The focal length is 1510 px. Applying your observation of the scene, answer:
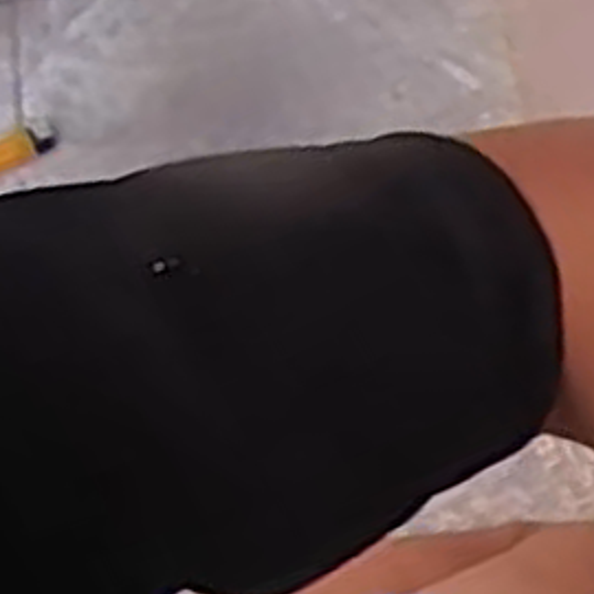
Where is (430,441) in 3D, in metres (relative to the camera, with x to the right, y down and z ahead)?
(0.028, 0.030, 0.320)

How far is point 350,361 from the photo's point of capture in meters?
0.307

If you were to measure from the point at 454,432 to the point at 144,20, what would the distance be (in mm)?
987

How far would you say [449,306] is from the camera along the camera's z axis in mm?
311

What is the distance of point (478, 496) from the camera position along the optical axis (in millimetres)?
1095

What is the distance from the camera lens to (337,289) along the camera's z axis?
0.300 metres

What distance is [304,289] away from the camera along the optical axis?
0.975 ft

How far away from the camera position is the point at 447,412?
0.319 metres

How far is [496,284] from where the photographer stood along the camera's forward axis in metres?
0.313

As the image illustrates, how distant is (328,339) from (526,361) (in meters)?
0.046

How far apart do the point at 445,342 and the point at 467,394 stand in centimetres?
1.4

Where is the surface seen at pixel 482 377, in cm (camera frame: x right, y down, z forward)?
(3.9, 1.7, 31.9)

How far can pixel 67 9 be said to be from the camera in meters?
1.227

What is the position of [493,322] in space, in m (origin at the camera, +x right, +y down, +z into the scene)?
(0.041, 0.005, 0.316)

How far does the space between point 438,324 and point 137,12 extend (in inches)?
38.71

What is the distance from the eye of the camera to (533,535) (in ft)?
2.811
